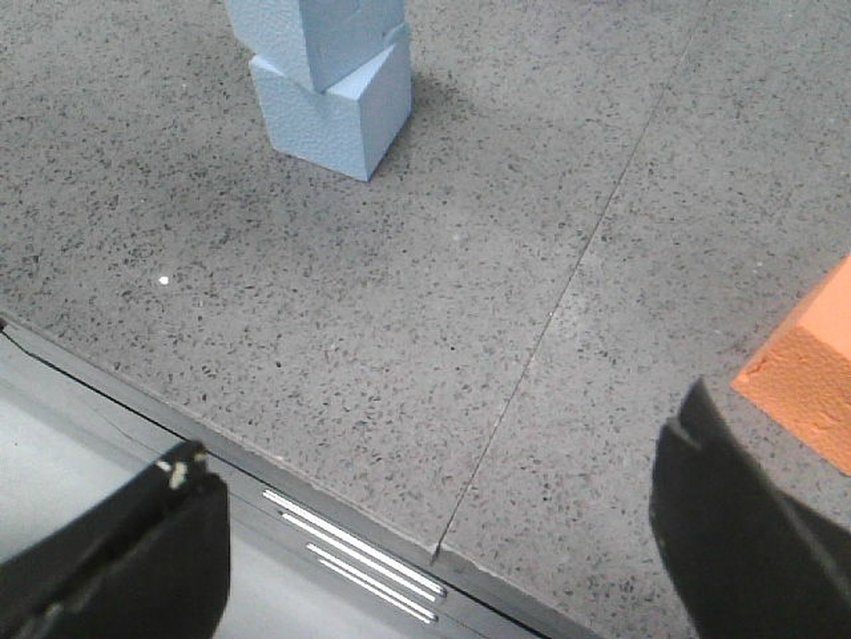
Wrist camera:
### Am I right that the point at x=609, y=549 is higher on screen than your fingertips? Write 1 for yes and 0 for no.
0

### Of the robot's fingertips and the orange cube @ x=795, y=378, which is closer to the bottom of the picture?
the robot's fingertips

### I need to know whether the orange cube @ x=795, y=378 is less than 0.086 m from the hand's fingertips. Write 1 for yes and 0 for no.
0

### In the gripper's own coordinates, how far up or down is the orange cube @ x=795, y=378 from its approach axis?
down by 0.050 m

